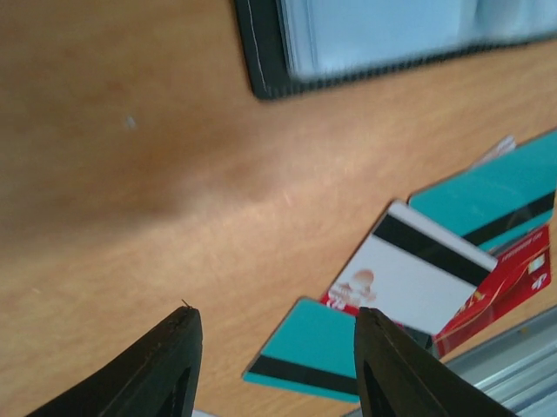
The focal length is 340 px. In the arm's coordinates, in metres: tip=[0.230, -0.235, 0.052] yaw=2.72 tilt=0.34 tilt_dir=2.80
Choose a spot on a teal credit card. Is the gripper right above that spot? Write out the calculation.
Teal credit card: at (306, 358)
Going straight down, the gripper lands at: (241, 247)
Error right in the picture ≈ 0.031 m
Error up in the picture ≈ -0.073 m
Picture right, in the arm's axes = (cos(yaw), sin(yaw)) = (cos(2.72), sin(2.72)) = (-0.912, 0.409)
Picture up, in the arm's axes = (-sin(yaw), cos(yaw)) = (-0.409, -0.912)
Move = error right × picture right + error up × picture up = 0.031 × (-0.912, 0.409) + (-0.073) × (-0.409, -0.912) = (0.002, 0.079) m
Target = tip + move = (0.230, -0.235) + (0.002, 0.079) = (0.232, -0.156) m
Length of the move = √(0.002² + 0.079²) = 0.079 m
Lined up (within 0.02 m)? 0.079 ≥ 0.02, so no
